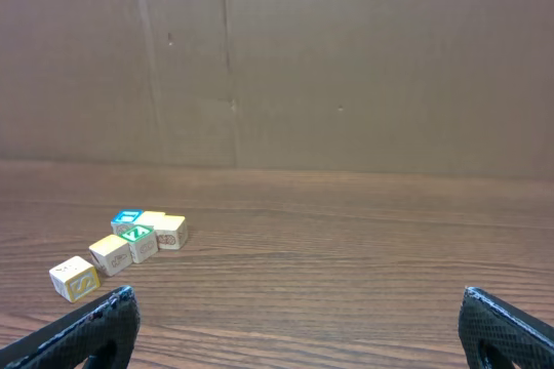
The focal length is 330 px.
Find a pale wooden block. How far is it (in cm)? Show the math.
Pixel: (139, 236)
Opposite edges: (133, 226), (149, 256)
Span in pixels = sqrt((149 - 133)^2 + (256 - 226)^2) = 34 px
Physical span ≈ 4.1 cm
Distance = focal length * physical span / span in pixels = 330 * 4.1 / 34 = 39.8 cm
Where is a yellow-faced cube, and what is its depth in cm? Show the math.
Pixel: (170, 229)
Opposite edges: (171, 215), (171, 248)
Span in pixels = 248 - 215 = 33 px
Physical span ≈ 4.1 cm
Distance = focal length * physical span / span in pixels = 330 * 4.1 / 33 = 41.0 cm
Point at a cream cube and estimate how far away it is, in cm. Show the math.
Pixel: (75, 277)
Opposite edges: (65, 262), (84, 295)
Span in pixels = sqrt((84 - 65)^2 + (295 - 262)^2) = 38 px
Physical span ≈ 3.9 cm
Distance = focal length * physical span / span in pixels = 330 * 3.9 / 38 = 33.9 cm
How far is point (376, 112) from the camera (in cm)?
57.7
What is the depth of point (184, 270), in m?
0.381
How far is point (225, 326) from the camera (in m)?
0.309
